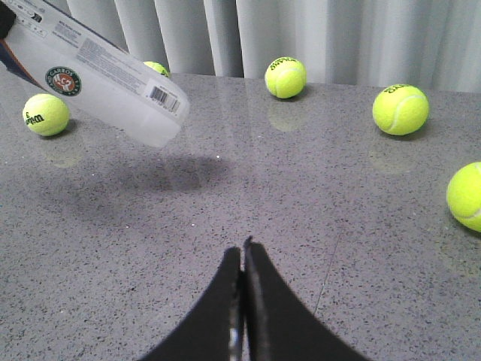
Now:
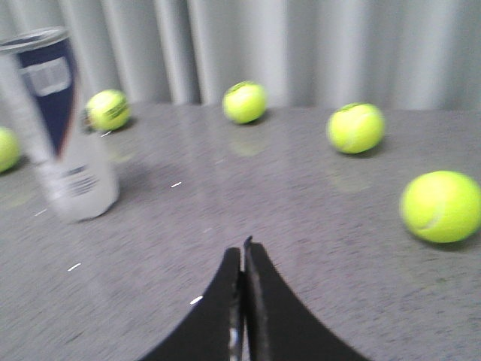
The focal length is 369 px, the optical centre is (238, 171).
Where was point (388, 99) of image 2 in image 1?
[436, 80]
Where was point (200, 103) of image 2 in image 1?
[240, 75]
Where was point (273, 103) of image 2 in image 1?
[314, 79]
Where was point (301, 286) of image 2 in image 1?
[339, 264]
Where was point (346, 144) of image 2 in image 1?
[390, 125]
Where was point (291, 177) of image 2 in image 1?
[331, 156]
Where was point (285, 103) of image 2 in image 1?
[327, 80]
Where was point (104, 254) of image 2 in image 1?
[150, 220]
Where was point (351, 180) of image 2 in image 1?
[393, 163]
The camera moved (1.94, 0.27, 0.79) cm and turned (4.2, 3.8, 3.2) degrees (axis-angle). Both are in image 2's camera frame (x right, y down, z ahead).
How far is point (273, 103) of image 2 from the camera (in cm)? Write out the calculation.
In image 1: (314, 79)
Lens distortion: small
Without the rotation = (314, 79) rotated by (-4.2, -3.8, -3.2) degrees = (283, 105)
Parallax in x = 283 - 273 = 10 px
Pixels from centre = 283 - 238 = 45 px
Depth = (focal length × move right - pixels from centre × move ahead) / parallax = (369 × 1.94 - 45 × 0.79) / 10 = (715.86 - 35.55) / 10 = 680.31 / 10 = 68.0 cm
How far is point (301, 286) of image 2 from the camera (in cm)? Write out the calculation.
In image 1: (339, 264)
Lens distortion: small
Without the rotation = (339, 264) rotated by (-4.2, -3.8, -3.2) degrees = (321, 286)
Parallax in x = 321 - 301 = 20 px
Pixels from centre = 321 - 238 = 83 px
Depth = (focal length × move right - pixels from centre × move ahead) / parallax = (369 × 1.94 - 83 × 0.79) / 20 = (715.86 - 65.57) / 20 = 650.29 / 20 = 32.5 cm
